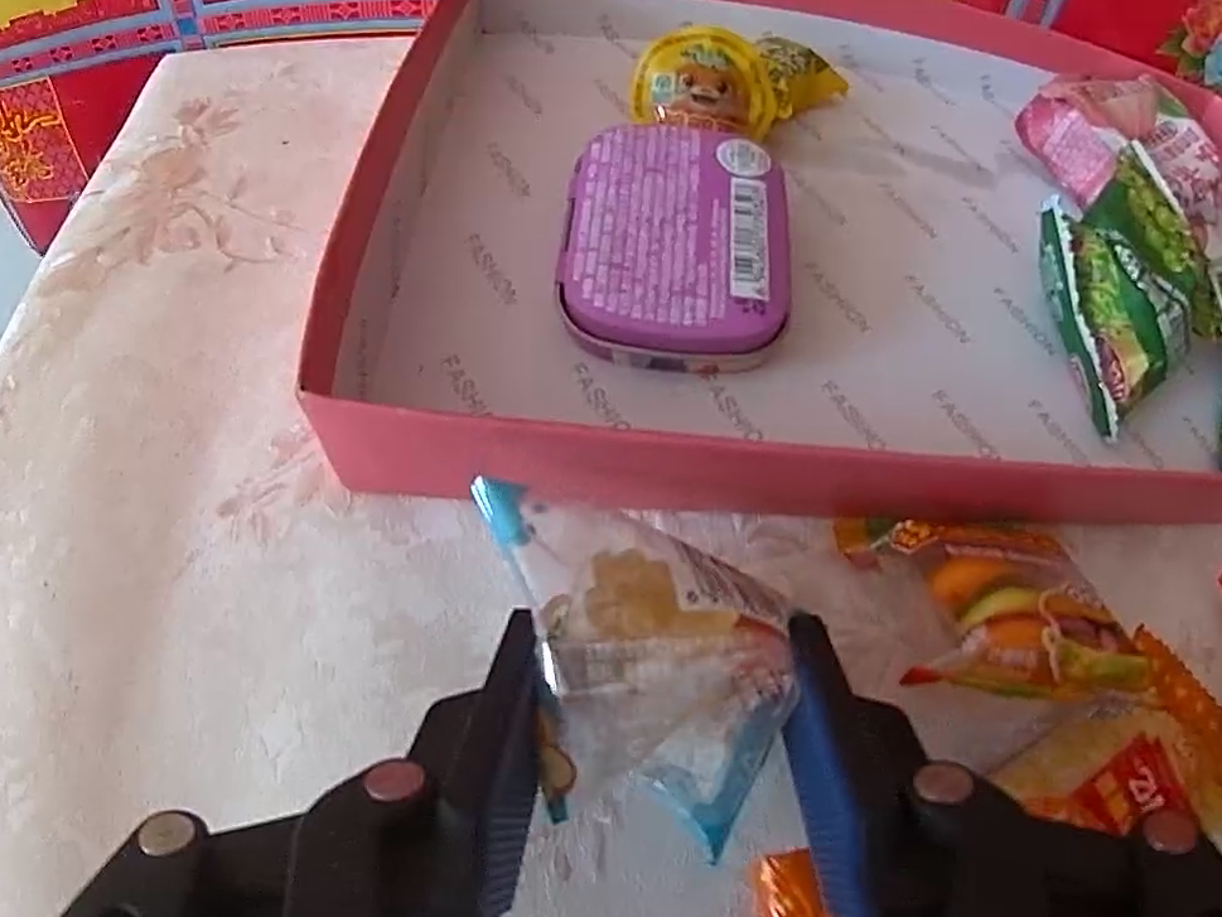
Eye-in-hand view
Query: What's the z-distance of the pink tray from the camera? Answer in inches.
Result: I'd say 6.0 inches.
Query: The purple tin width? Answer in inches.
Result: 1.9 inches wide.
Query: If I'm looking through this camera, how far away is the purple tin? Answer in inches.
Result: It's roughly 6.0 inches from the lens.
